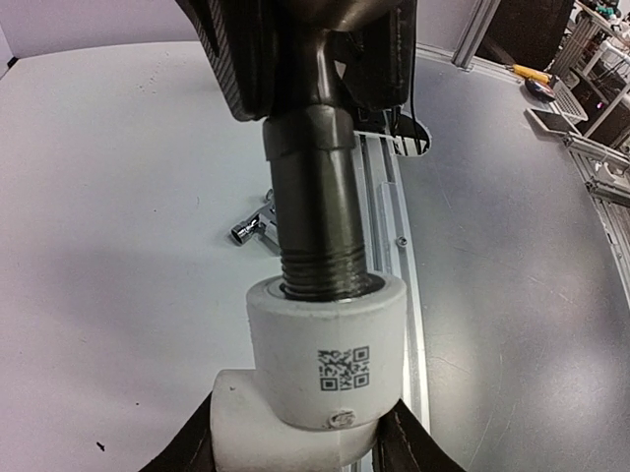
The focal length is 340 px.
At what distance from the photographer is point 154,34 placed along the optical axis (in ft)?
1.820

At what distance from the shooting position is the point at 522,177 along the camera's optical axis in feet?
1.519

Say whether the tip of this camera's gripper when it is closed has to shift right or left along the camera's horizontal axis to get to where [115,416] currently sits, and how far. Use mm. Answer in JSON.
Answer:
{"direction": "left", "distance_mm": 180}

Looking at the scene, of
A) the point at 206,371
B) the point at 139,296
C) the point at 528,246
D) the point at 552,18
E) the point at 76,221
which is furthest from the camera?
the point at 552,18

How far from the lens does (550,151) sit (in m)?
0.518

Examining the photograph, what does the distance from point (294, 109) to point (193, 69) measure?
545mm

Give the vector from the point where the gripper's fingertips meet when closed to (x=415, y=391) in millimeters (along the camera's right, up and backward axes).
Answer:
(106, -104, -193)

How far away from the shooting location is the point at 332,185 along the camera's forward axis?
68 millimetres

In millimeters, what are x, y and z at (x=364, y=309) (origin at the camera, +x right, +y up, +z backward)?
(11, -15, -61)

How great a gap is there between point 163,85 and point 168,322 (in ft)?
1.268

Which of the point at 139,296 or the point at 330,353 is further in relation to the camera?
the point at 139,296

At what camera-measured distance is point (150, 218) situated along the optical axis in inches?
14.08

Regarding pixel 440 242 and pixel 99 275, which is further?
pixel 440 242

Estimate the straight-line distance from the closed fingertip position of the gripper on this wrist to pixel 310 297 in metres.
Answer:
0.046

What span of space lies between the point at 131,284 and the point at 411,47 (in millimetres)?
338

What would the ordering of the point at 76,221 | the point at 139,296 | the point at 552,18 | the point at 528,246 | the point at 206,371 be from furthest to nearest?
the point at 552,18 > the point at 528,246 > the point at 76,221 > the point at 139,296 > the point at 206,371

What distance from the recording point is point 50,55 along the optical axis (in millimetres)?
520

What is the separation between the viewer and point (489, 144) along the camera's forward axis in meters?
0.490

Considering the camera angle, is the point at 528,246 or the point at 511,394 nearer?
the point at 511,394

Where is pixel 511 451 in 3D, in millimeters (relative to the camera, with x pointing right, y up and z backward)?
(219, -237, -257)

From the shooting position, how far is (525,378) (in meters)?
0.301

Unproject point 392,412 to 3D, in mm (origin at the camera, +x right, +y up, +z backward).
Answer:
(22, -47, -75)

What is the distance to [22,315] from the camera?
0.275 m

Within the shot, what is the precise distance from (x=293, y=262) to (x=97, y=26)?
758 millimetres

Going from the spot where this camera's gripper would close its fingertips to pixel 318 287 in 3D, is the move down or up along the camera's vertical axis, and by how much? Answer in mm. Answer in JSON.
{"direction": "up", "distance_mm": 40}

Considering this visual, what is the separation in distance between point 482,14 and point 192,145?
587 millimetres

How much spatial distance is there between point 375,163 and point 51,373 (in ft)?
1.498
